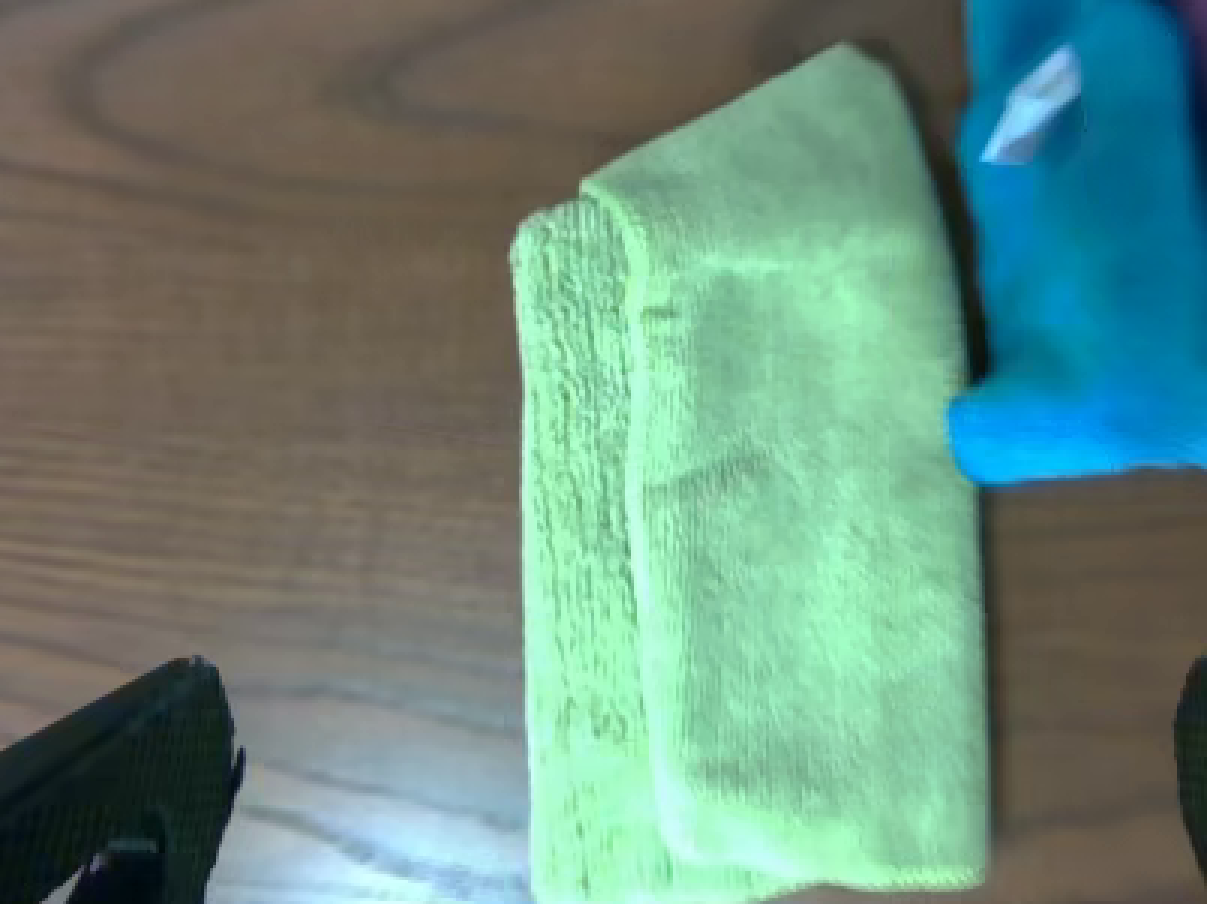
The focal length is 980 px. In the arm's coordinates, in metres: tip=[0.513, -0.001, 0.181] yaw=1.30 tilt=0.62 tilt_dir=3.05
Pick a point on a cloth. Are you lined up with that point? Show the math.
Cloth: at (752, 569)
Going straight down, the gripper lands at: (765, 631)
Gap right in the image ≈ -0.003 m
Gap up in the image ≈ 0.016 m
Image right, in the arm's axes = (cos(yaw), sin(yaw)) = (cos(1.30), sin(1.30)) = (0.267, 0.964)
Image up, in the arm's axes = (-sin(yaw), cos(yaw)) = (-0.964, 0.267)
Move = gap right × image right + gap up × image up = -0.003 × (0.267, 0.964) + 0.016 × (-0.964, 0.267) = (-0.016, 0.001) m
Goal = tip + move = (0.513, -0.001) + (-0.016, 0.001) = (0.497, 0.000) m
Distance to move = √((-0.016)² + 0.001²) = 0.016 m
Lined up (within 0.02 m)? 0.016 < 0.02, so yes
